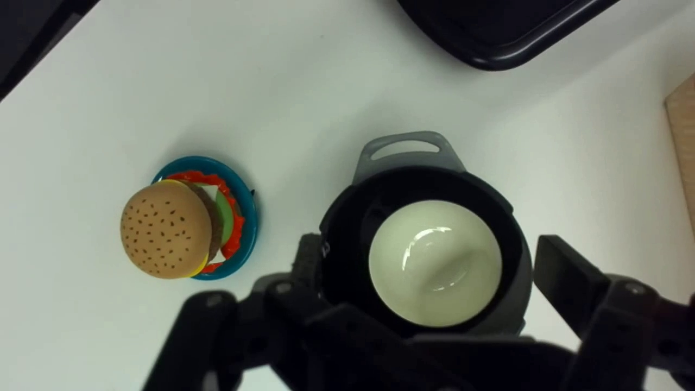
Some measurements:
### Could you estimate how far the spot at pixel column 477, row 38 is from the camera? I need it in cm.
It's about 25.7 centimetres away.

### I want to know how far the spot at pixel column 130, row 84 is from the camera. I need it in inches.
The camera is 12.7 inches from the spot at pixel column 130, row 84.

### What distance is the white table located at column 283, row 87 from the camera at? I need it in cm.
Depth: 29.9 centimetres.

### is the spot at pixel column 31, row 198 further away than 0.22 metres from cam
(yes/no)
yes

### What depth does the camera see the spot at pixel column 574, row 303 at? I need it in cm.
Its depth is about 13.1 centimetres.

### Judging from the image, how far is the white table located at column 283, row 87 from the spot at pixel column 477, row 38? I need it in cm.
Roughly 14.0 centimetres in a straight line.

